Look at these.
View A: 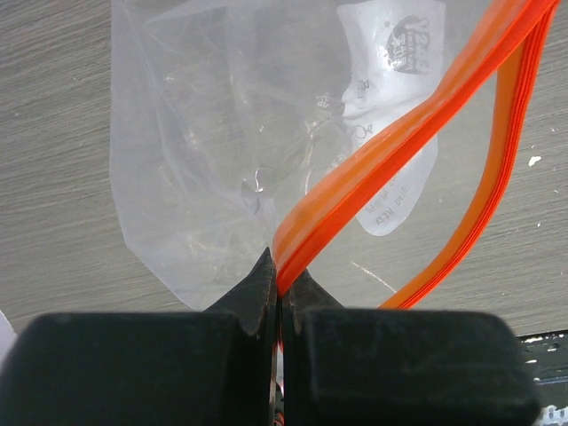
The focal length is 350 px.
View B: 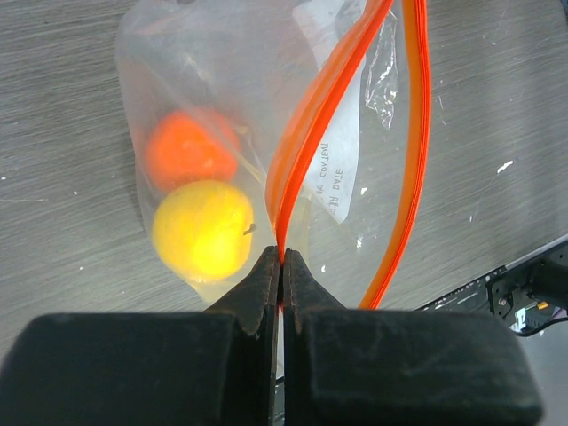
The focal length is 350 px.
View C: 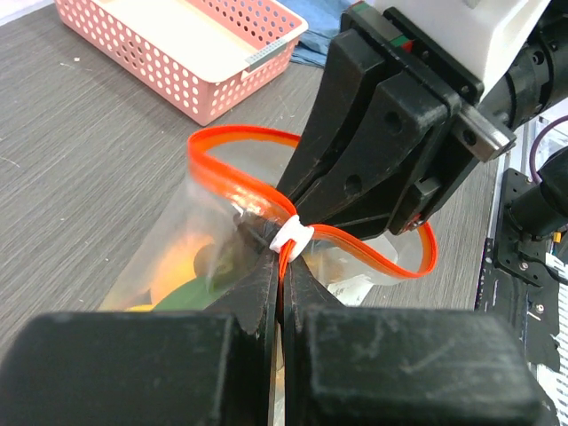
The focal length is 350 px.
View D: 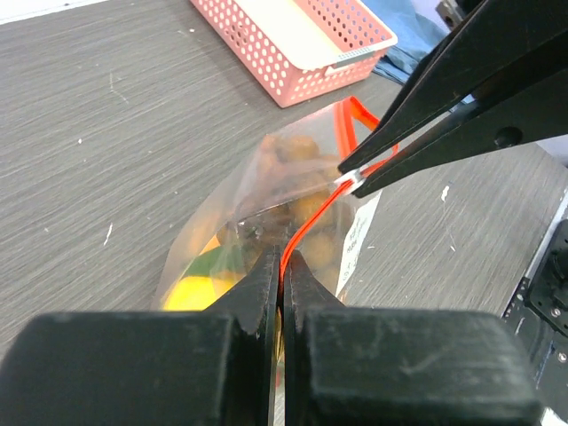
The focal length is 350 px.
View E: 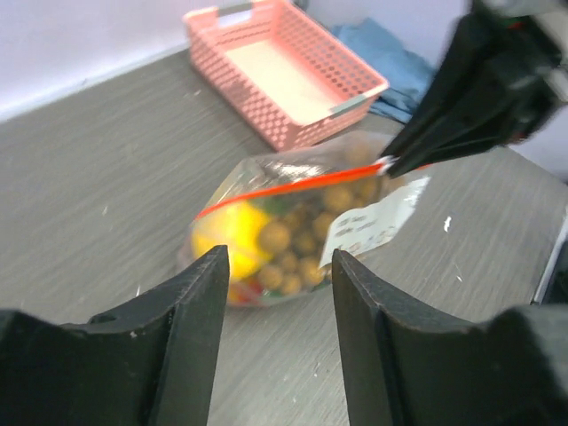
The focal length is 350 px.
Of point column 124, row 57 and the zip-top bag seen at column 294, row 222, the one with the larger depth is point column 124, row 57.
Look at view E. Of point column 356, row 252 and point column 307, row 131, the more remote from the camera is point column 307, row 131.
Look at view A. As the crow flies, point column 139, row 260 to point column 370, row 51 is 301 millimetres.
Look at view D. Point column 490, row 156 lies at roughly 588 millimetres from the camera.
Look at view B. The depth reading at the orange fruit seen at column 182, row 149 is 343 millimetres.
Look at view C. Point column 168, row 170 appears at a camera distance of 404 millimetres.
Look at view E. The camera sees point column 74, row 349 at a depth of 45 millimetres.
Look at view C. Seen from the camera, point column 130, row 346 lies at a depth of 32 millimetres.
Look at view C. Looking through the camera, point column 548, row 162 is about 428 millimetres away.
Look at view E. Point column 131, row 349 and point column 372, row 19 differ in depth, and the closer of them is point column 131, row 349.
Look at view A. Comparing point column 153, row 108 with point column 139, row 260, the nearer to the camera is point column 153, row 108.
